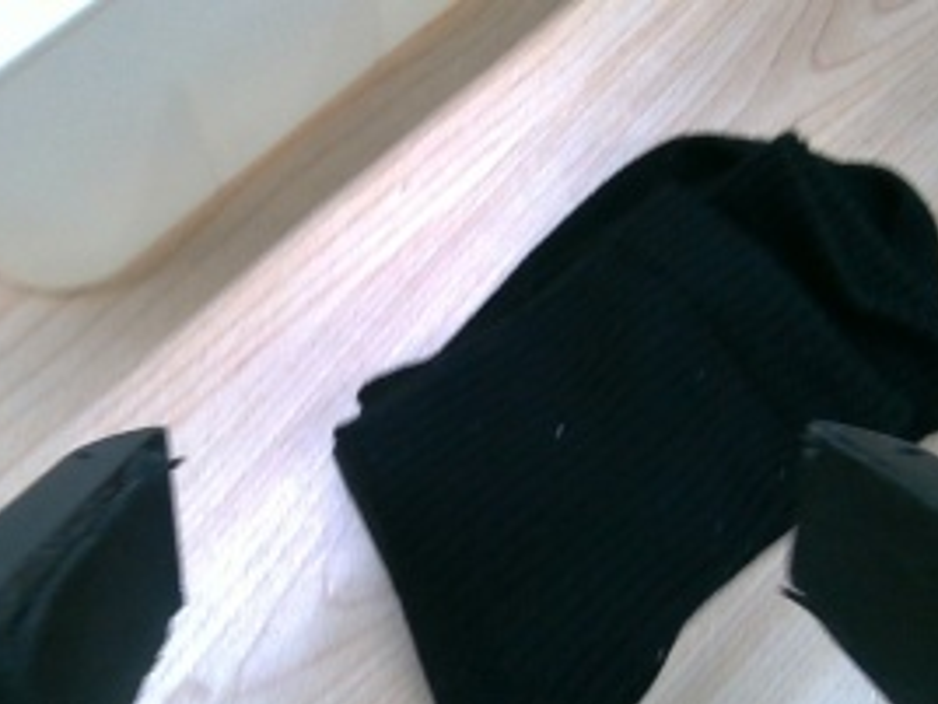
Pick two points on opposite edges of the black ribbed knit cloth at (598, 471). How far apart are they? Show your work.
Physical span ≈ 15.3 cm
Opposite edges: (415, 643), (906, 184)
Apparent span = √((906 − 415)² + (643 − 184)²) = 672 px
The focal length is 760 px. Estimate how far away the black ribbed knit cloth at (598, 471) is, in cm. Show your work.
Depth = focal length × physical span ÷ apparent span = 760 × 15.3 ÷ 672 = 17.3 cm
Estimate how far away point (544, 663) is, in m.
0.15
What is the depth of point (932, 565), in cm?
7.2
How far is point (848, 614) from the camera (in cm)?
8.3
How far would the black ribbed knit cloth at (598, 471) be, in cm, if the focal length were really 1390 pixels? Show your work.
Depth = focal length × physical span ÷ apparent span = 1390 × 15.3 ÷ 672 = 31.6 cm
